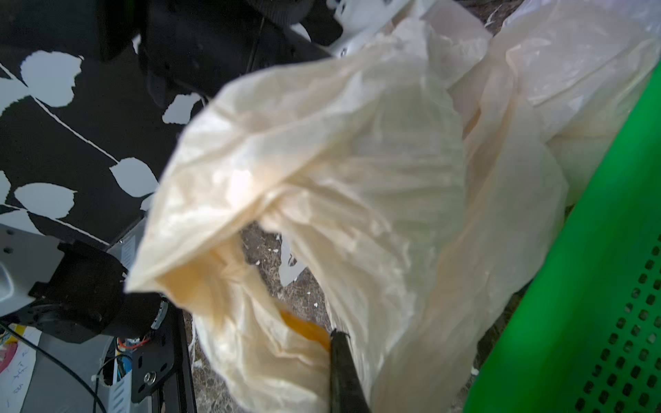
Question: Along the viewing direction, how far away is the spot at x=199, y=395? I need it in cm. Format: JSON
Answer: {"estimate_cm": 26.8}

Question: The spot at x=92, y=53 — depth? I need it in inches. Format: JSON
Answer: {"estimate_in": 4.2}

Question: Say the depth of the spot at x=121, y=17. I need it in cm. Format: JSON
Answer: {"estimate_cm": 10.8}

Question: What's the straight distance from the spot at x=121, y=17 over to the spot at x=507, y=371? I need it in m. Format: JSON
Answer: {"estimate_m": 0.245}

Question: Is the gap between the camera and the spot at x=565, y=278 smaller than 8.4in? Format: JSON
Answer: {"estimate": true}

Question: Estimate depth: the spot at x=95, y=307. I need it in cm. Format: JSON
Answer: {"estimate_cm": 26.2}

